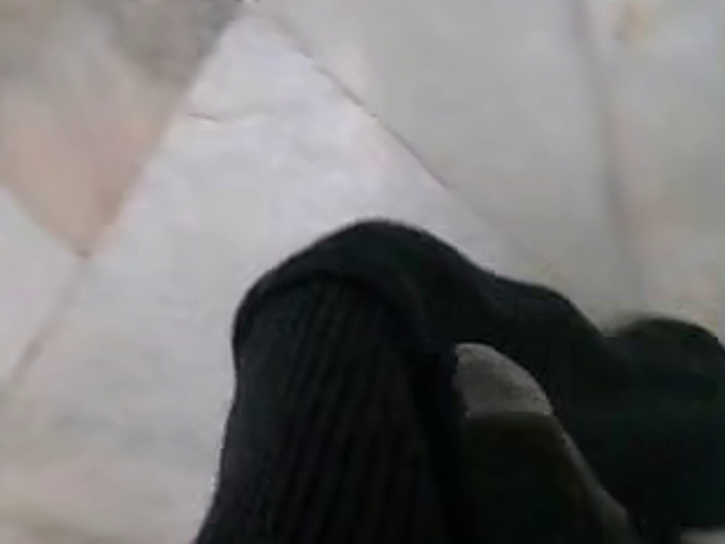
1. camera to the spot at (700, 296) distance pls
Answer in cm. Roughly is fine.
About 67 centimetres
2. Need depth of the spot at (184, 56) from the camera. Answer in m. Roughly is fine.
About 0.72 metres
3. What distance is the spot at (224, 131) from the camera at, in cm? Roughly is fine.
About 71 centimetres
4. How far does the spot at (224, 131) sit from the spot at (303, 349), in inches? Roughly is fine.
About 25 inches
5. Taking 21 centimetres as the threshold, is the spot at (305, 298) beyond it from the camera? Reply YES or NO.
NO
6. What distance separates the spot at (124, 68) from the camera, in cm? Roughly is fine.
About 72 centimetres
